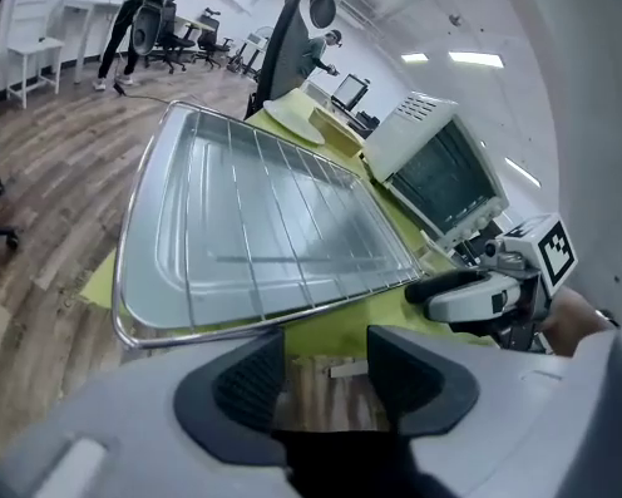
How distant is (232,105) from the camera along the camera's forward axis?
81.38 inches

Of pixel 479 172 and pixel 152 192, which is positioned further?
pixel 479 172

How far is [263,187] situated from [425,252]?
27.0 cm

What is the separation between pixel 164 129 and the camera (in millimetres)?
124

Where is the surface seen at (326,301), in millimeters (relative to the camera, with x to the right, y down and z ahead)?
(12, 42, 150)

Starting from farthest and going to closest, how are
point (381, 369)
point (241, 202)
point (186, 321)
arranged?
point (241, 202) > point (186, 321) > point (381, 369)

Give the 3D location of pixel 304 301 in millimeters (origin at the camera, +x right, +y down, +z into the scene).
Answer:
(-5, 38, 137)

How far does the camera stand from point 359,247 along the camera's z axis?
230 mm

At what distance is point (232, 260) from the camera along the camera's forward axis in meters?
0.12

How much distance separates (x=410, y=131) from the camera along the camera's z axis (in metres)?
0.37

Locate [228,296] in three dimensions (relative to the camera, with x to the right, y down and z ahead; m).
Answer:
(-0.047, 0.027, 0.104)

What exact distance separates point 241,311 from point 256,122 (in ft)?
1.00

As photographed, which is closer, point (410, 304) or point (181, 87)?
point (410, 304)

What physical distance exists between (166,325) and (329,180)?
281 mm

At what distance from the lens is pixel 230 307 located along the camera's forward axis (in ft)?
0.33

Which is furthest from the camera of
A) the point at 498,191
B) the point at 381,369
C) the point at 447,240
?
the point at 447,240

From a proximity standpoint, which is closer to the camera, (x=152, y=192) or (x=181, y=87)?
(x=152, y=192)

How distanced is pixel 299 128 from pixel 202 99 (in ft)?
7.89

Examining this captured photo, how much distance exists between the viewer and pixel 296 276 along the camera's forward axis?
0.481 feet

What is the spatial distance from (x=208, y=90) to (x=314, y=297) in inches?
123.27

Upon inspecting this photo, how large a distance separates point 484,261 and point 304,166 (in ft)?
0.92

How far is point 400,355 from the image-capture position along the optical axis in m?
0.06

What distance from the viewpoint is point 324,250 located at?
18.7 cm
